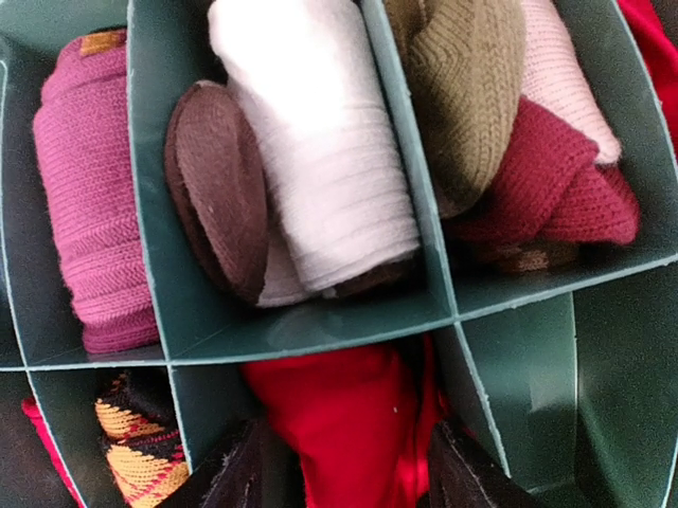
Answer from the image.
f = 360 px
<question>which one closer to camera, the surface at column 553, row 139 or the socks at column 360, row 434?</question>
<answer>surface at column 553, row 139</answer>
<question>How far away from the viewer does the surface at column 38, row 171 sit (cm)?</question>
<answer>8.8</answer>
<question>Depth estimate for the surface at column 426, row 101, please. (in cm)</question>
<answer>7.5</answer>
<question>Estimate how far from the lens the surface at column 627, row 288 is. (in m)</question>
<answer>0.086</answer>
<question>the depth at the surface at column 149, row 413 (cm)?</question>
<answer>8.7</answer>
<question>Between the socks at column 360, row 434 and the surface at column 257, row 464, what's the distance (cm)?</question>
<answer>3.2</answer>
